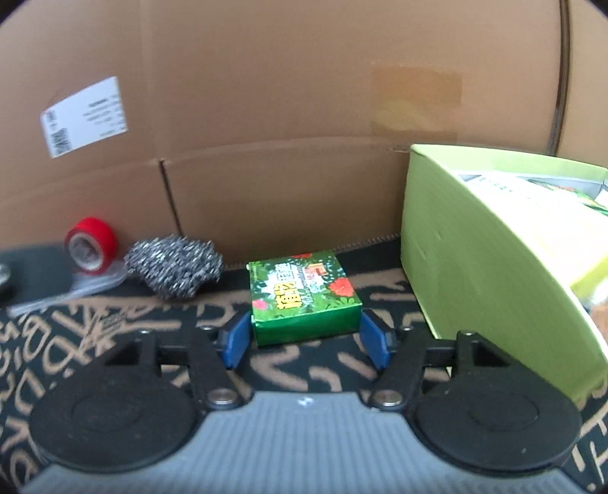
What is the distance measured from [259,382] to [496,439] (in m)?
0.120

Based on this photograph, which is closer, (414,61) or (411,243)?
(414,61)

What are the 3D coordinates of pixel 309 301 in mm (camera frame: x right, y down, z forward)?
(1, 22, 137)

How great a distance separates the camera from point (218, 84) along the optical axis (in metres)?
0.141

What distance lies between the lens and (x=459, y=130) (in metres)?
0.166

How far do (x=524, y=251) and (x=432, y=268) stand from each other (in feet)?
0.254

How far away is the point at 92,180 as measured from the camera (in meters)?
0.163

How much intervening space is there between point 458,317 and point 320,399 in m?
0.100

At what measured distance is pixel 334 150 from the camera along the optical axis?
0.567 feet

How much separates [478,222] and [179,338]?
126mm

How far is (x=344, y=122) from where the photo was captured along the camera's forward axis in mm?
162

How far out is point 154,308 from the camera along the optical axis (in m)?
0.181

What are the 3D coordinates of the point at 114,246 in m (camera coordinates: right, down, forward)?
(-0.159, -0.007, 0.196)

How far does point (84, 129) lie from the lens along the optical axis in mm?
139

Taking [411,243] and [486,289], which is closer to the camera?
[486,289]

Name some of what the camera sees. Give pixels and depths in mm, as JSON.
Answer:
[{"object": "tall brown cardboard box", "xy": [285, 114], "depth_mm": 157}]

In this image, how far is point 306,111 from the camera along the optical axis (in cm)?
15.6

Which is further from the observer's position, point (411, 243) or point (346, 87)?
point (411, 243)
